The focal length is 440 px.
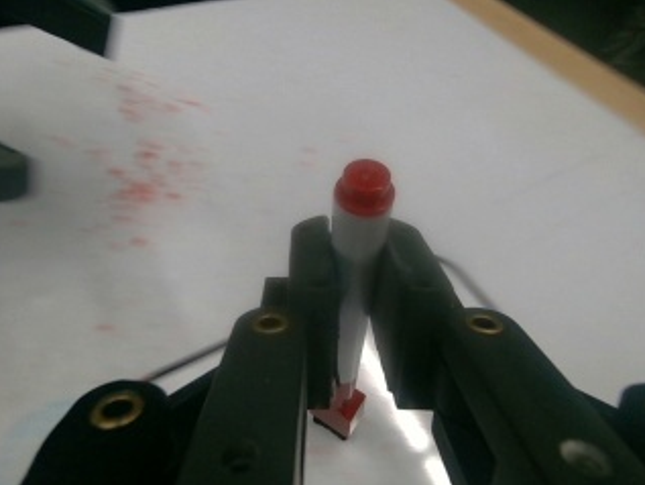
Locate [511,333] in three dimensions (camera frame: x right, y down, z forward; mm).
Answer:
(30, 14, 70)

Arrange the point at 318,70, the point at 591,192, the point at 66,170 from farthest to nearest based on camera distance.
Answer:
the point at 318,70 > the point at 591,192 > the point at 66,170

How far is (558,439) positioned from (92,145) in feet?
0.85

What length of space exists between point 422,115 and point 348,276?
0.23m

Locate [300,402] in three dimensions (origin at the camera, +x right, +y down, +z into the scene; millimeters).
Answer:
(-3, 21, 57)

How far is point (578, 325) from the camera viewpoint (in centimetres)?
21.1

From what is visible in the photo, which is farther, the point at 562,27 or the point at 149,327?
the point at 562,27

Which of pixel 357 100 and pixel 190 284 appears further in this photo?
pixel 357 100

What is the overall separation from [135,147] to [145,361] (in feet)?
0.42

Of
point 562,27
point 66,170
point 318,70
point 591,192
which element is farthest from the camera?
point 562,27

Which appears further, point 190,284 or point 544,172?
point 544,172

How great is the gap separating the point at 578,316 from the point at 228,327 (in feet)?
0.54

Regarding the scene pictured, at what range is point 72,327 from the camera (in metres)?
0.18

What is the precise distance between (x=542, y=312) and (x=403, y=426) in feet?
0.31

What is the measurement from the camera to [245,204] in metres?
0.23

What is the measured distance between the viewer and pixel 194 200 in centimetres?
22.9

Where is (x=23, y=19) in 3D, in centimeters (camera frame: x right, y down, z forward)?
(-11.6, -8.6, 16.8)

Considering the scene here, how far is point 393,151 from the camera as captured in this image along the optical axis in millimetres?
273

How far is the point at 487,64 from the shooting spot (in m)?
0.35

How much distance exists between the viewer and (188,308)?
0.625 feet

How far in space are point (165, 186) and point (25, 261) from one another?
0.241 feet

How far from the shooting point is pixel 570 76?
14.36 inches

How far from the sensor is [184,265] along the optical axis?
8.02 inches
